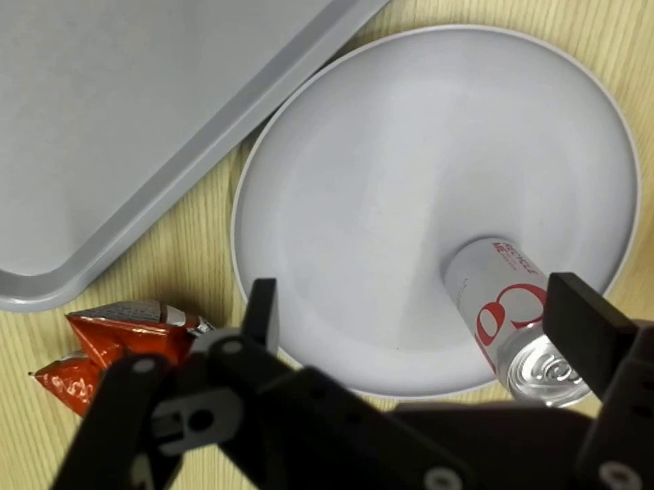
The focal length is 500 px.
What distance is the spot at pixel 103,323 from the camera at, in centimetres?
That's 27.4 centimetres.

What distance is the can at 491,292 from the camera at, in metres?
Approximately 0.289 metres.

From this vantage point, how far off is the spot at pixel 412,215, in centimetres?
33.0 centimetres.

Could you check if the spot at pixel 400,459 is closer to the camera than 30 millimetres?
no

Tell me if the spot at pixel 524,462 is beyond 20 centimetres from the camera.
no

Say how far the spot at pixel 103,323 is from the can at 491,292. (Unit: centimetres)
They're about 22.0 centimetres apart.

